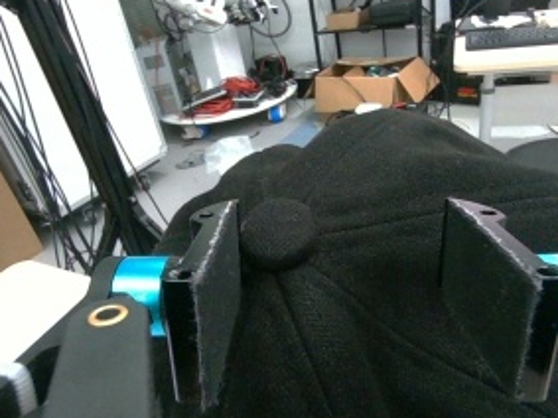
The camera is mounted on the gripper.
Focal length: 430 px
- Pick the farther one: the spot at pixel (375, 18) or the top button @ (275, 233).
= spot at pixel (375, 18)
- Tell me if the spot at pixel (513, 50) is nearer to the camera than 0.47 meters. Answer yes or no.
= no
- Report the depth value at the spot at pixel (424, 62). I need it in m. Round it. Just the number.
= 2.55
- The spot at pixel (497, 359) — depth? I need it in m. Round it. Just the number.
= 0.07
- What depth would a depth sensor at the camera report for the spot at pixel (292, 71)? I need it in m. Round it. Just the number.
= 3.19
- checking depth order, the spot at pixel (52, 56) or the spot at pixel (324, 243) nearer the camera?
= spot at pixel (324, 243)
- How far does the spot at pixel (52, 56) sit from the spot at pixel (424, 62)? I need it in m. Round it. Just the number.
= 2.10
